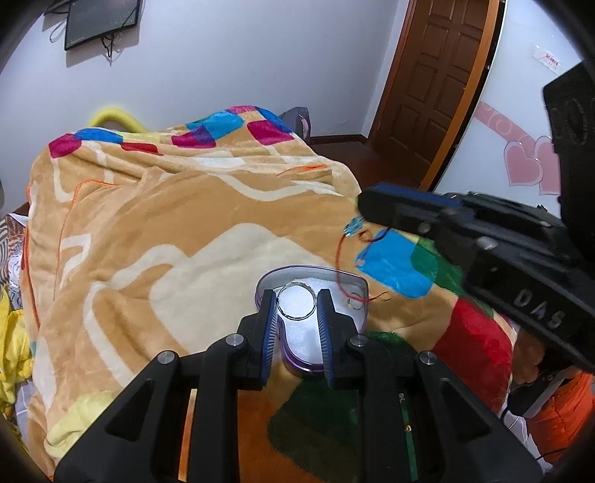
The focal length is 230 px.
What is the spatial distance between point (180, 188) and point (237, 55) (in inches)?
47.08

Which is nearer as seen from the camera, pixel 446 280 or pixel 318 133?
pixel 446 280

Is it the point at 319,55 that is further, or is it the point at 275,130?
the point at 319,55

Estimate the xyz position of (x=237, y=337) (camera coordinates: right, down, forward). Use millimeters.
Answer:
(-23, 37, 78)

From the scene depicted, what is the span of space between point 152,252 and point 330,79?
1.727m

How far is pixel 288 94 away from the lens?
1.329 m

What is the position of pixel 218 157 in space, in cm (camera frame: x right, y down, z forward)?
(-19.6, -20.2, 51.6)

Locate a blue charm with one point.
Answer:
(353, 227)

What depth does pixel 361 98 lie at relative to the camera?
168.9cm

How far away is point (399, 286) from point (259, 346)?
209 millimetres

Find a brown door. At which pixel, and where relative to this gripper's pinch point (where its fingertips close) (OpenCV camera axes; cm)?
(431,82), offset (102.8, -124.1, 108.4)

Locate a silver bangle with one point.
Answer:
(298,316)

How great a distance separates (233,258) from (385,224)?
178 millimetres

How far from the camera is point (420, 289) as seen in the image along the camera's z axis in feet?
0.786

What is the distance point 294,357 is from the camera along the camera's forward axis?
146 mm

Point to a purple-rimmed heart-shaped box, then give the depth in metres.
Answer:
[355,284], 0.205 metres

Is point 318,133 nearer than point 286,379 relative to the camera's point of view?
No

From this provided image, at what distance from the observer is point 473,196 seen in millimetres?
105

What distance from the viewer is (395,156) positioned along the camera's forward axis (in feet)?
5.917

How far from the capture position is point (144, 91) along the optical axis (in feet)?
2.611

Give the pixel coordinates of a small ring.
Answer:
(353, 303)

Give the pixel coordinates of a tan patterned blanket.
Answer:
[167, 230]

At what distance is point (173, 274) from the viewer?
20.9 cm
